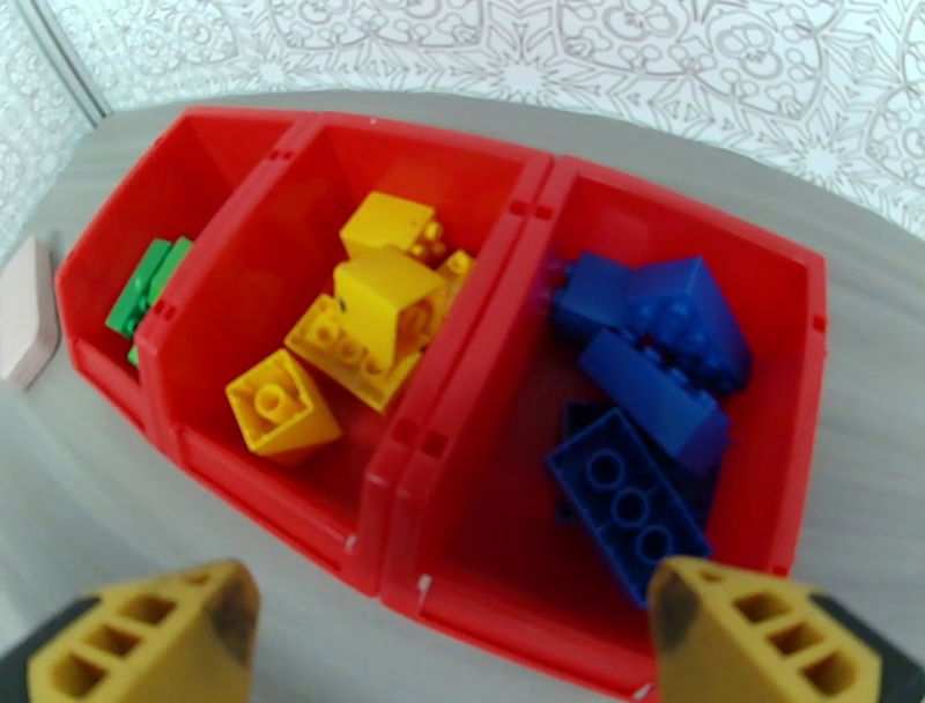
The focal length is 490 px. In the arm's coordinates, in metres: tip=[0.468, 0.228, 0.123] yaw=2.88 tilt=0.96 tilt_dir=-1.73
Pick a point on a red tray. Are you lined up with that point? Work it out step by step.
Red tray: pixel (483, 591)
Spot straight below the gripper: (492, 591)
Gap right in the image ≈ -0.003 m
Gap up in the image ≈ -0.001 m
Image right, in the arm's axes = (cos(yaw), sin(yaw)) = (cos(2.88), sin(2.88)) = (-0.966, 0.259)
Image up, in the arm's axes = (-sin(yaw), cos(yaw)) = (-0.259, -0.966)
Move = gap right × image right + gap up × image up = -0.003 × (-0.966, 0.259) + (-0.001) × (-0.259, -0.966) = (0.003, 0.000) m
New position = tip + move = (0.468, 0.228) + (0.003, 0.000) = (0.471, 0.228) m
Length of the move = √(0.003² + 0.000²) = 0.003 m
Lined up (within 0.02 m)? 0.003 < 0.02, so yes
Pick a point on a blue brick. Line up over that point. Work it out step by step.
Blue brick: pixel (682, 419)
Spot straight below the gripper: (492, 591)
Gap right in the image ≈ 0.065 m
Gap up in the image ≈ 0.050 m
Image right, in the arm's axes = (cos(yaw), sin(yaw)) = (cos(2.88), sin(2.88)) = (-0.966, 0.259)
Image up, in the arm's axes = (-sin(yaw), cos(yaw)) = (-0.259, -0.966)
Move = gap right × image right + gap up × image up = 0.065 × (-0.966, 0.259) + 0.050 × (-0.259, -0.966) = (-0.076, -0.031) m
New position = tip + move = (0.468, 0.228) + (-0.076, -0.031) = (0.392, 0.197) m
Length of the move = √((-0.076)² + (-0.031)²) = 0.082 m
Lined up before moving (within 0.02 m)? 0.082 ≥ 0.02, so no
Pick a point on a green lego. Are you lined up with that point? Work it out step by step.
Green lego: pixel (130, 309)
Spot straight below the gripper: (492, 591)
Gap right in the image ≈ -0.209 m
Gap up in the image ≈ 0.135 m
Image right, in the arm's axes = (cos(yaw), sin(yaw)) = (cos(2.88), sin(2.88)) = (-0.966, 0.259)
Image up, in the arm's axes = (-sin(yaw), cos(yaw)) = (-0.259, -0.966)
Move = gap right × image right + gap up × image up = -0.209 × (-0.966, 0.259) + 0.135 × (-0.259, -0.966) = (0.167, -0.185) m
New position = tip + move = (0.468, 0.228) + (0.167, -0.185) = (0.635, 0.043) m
Length of the move = √(0.167² + (-0.185)²) = 0.249 m
Lined up (within 0.02 m)? 0.249 ≥ 0.02, so no
